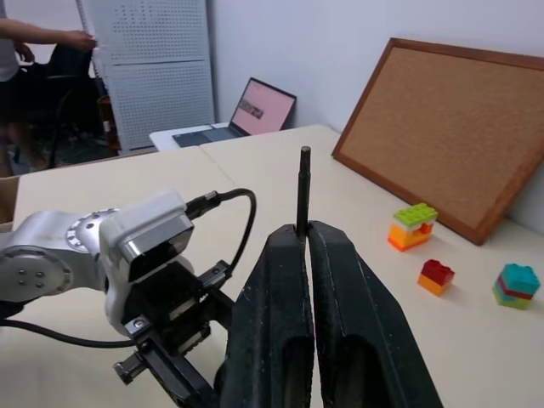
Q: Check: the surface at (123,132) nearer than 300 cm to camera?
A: yes
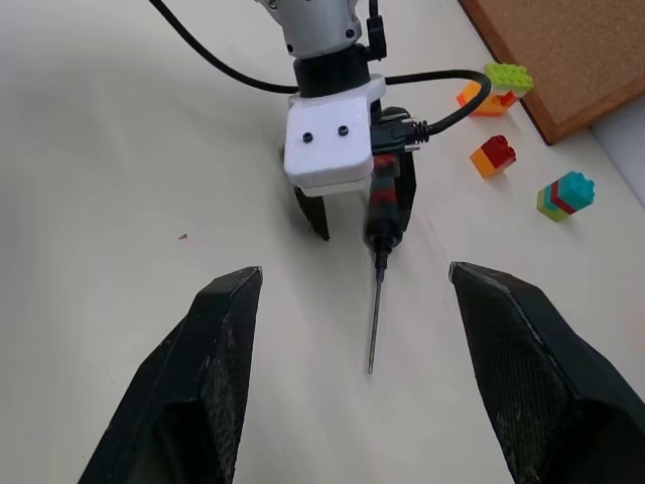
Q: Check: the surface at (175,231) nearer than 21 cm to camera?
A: no
